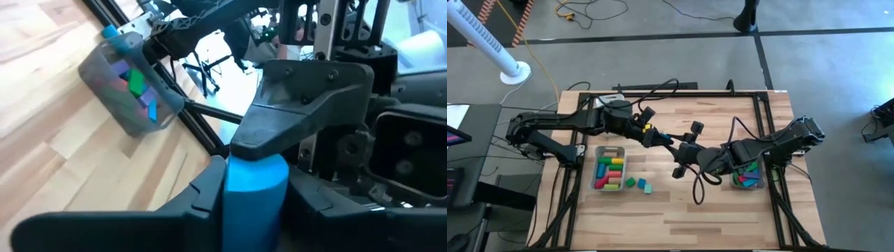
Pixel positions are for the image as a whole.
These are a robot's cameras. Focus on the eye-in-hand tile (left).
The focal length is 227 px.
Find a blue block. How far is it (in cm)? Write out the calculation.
Pixel: (253, 199)
Edges: (222, 202), (282, 204)
Size in the image = sqrt((282 - 222)^2 + (204 - 202)^2) = 60 px
True size ≈ 2.1 cm
Distance from the camera = focal length * true size / size in the image = 227 * 2.1 / 60 = 7.9 cm
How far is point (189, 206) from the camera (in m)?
0.06
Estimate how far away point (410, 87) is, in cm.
18.4
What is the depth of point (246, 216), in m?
0.07
